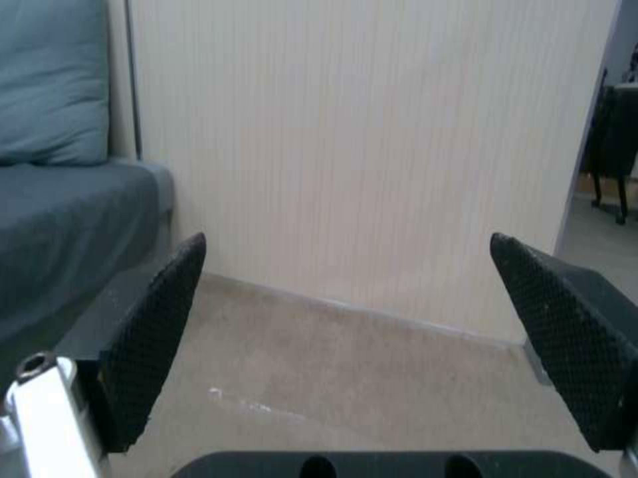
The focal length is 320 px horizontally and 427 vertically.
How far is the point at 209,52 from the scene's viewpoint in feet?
3.142

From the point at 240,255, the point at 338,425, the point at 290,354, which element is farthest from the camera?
the point at 240,255

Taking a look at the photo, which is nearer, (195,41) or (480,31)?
(480,31)

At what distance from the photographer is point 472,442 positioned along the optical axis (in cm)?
69.3

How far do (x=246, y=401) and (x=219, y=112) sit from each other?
2.133 feet

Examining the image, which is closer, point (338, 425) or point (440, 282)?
point (338, 425)

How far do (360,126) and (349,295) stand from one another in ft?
1.339

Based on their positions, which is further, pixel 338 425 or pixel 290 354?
pixel 290 354

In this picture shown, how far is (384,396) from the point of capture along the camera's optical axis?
2.555 feet

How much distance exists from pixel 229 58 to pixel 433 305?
32.53 inches

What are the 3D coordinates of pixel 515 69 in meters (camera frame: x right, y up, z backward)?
(0.461, 0.303, -0.772)

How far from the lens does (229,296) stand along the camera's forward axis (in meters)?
1.067

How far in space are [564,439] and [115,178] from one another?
1.209m

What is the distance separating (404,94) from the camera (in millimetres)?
856

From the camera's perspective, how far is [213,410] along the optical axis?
0.702 meters

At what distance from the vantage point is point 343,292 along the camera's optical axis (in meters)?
1.076

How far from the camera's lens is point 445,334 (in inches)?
39.85

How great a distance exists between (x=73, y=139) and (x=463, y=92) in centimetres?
107.7

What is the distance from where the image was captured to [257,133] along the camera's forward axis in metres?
0.997

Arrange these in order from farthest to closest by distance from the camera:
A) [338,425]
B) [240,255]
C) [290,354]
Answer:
[240,255] → [290,354] → [338,425]

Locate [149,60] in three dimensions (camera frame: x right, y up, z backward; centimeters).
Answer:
(-53.7, 41.8, -101.1)

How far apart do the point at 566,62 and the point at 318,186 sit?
2.127 ft

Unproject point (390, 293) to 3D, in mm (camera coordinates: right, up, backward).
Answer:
(218, -128, -1031)
